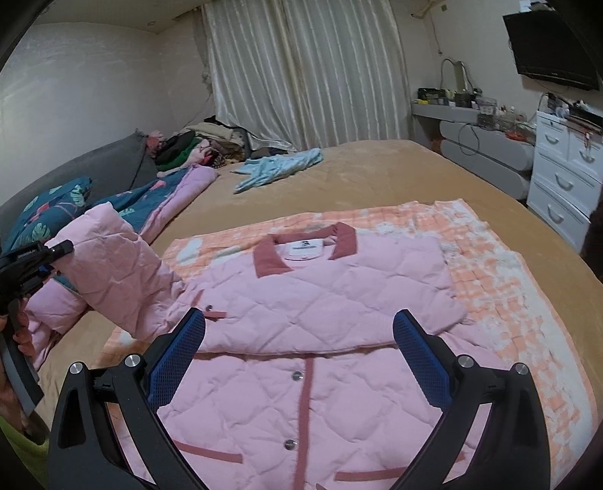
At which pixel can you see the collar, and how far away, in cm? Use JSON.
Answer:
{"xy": [270, 261], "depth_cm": 49.7}

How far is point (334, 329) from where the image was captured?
30.1cm

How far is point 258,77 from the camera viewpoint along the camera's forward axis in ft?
6.83

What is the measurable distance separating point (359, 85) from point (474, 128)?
1.42 metres

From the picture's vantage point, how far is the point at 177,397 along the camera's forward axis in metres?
0.25

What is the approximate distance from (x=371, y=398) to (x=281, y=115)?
269.4 centimetres

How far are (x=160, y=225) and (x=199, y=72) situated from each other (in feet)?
8.06

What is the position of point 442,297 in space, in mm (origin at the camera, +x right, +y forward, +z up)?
(210, 296, -78)

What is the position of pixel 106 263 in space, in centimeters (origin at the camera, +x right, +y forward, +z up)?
(-32.3, 28.5, -3.0)

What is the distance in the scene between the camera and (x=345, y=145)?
4.916ft

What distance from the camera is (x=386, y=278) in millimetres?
355

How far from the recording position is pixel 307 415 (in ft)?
0.73

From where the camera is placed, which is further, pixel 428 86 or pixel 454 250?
pixel 428 86

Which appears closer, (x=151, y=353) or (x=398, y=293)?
(x=151, y=353)

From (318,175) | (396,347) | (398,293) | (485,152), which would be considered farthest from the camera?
(485,152)

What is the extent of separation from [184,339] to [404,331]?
0.326 feet

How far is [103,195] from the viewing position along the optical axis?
3.921 ft

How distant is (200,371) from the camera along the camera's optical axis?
11.70 inches

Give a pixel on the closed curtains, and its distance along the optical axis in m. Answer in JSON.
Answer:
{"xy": [301, 70], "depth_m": 2.045}
